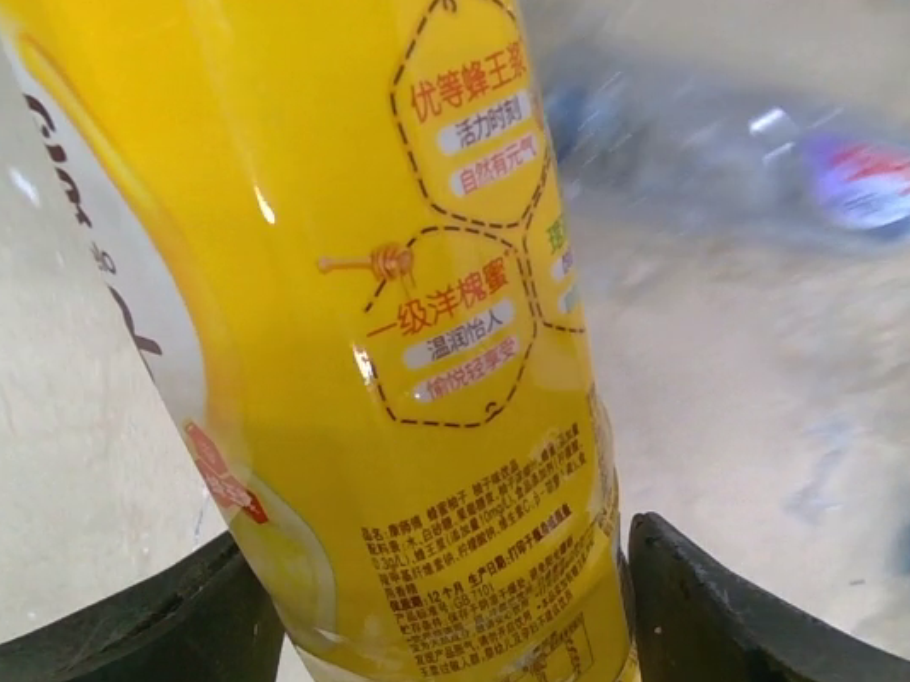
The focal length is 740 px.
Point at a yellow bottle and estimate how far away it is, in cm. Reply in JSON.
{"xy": [295, 138], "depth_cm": 7.0}
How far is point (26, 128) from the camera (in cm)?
21.2
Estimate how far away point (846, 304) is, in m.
0.35
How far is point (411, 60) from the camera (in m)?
0.07
